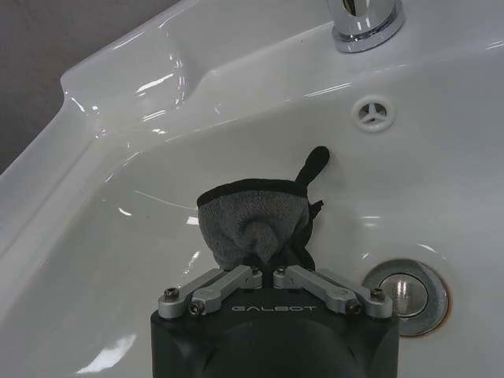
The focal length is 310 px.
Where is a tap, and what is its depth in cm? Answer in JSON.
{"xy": [365, 23], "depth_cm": 21.2}
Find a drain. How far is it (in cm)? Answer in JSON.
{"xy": [417, 290], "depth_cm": 22.5}
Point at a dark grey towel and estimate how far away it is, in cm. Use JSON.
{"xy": [250, 206], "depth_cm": 17.6}
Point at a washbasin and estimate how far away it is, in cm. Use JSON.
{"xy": [221, 92], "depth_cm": 29.6}
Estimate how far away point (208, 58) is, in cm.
32.1
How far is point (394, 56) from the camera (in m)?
0.202
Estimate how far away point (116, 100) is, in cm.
38.2
